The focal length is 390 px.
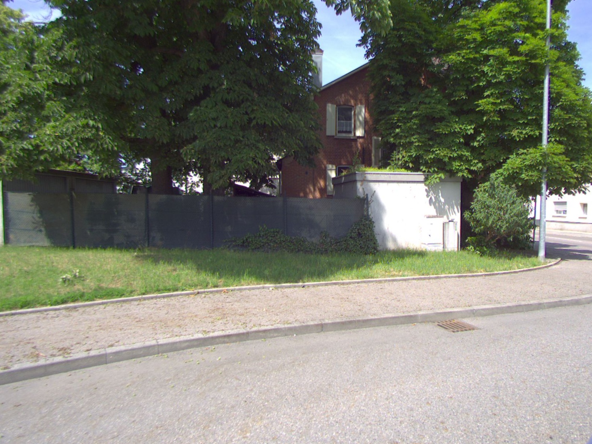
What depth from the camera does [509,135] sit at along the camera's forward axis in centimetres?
1124

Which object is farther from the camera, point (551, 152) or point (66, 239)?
point (66, 239)

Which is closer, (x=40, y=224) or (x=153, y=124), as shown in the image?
(x=153, y=124)

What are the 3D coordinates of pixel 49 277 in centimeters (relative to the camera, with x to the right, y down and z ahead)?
(-393, 86, 640)

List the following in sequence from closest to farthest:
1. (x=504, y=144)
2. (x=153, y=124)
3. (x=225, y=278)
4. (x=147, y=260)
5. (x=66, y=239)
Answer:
(x=225, y=278)
(x=147, y=260)
(x=153, y=124)
(x=66, y=239)
(x=504, y=144)

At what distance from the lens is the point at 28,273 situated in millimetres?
6466

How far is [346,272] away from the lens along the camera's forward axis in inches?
306

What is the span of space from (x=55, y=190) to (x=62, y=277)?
8.69m

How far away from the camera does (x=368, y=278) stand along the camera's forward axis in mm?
7469

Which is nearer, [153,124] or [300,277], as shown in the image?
[300,277]

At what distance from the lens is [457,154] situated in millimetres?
11968

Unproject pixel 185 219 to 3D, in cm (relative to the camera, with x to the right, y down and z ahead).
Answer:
(-302, -6, 1082)

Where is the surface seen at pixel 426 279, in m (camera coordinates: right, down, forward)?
(2.59, 1.10, 7.64)

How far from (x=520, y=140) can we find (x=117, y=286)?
11358 mm

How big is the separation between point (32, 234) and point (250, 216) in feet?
20.3

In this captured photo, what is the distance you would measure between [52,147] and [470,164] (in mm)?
11238

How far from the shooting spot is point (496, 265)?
9.04 meters

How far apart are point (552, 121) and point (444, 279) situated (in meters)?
6.44

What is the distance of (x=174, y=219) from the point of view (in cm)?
1086

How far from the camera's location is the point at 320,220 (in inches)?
418

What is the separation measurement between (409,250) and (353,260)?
2.11 meters

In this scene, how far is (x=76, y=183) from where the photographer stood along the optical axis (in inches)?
573

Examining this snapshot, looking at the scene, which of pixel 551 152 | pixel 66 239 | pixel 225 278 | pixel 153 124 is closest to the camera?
pixel 225 278
